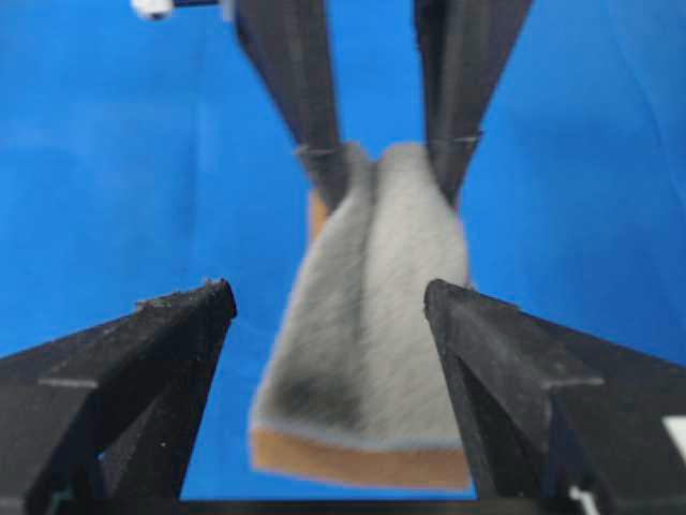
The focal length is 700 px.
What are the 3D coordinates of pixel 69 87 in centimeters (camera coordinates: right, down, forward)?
(-20.1, -13.4, 51.9)

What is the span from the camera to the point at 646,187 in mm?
414

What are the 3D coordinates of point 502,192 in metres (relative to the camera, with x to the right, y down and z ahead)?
(0.099, -0.045, 0.423)

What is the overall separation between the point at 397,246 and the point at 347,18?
1.266 feet

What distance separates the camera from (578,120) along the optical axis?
1.480ft

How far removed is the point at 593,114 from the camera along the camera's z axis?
1.486 ft

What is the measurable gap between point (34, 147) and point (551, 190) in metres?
0.35

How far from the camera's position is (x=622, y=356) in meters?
0.09

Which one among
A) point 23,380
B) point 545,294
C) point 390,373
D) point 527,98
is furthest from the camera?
point 527,98

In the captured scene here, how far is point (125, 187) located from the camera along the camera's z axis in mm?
455

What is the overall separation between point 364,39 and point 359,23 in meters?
0.02

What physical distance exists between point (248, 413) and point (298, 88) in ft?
0.70

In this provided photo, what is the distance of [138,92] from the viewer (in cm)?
50.7

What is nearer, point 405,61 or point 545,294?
point 545,294

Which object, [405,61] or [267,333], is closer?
[267,333]

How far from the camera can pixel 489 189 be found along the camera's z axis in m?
0.42

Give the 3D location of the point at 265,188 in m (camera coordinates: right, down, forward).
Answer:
(-0.047, -0.050, 0.442)

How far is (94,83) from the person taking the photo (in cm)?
51.9

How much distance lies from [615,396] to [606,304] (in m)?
0.31

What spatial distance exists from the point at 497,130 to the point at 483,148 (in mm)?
19

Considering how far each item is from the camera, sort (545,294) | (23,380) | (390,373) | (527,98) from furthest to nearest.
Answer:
(527,98)
(545,294)
(390,373)
(23,380)

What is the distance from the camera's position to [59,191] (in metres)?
0.46

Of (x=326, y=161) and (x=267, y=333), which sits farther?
(x=267, y=333)
